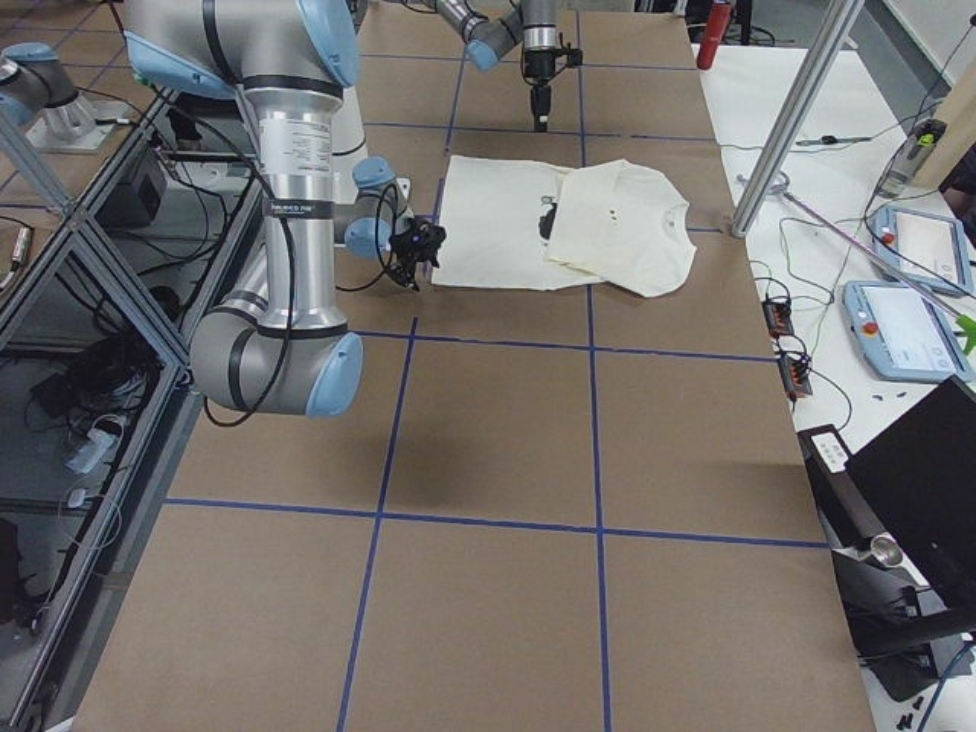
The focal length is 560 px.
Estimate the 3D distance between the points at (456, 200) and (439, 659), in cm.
109.7
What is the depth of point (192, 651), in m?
0.90
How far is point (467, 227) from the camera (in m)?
1.46
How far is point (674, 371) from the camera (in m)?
1.21
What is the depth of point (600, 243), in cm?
142.1
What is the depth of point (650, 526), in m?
1.01
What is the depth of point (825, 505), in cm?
110.3
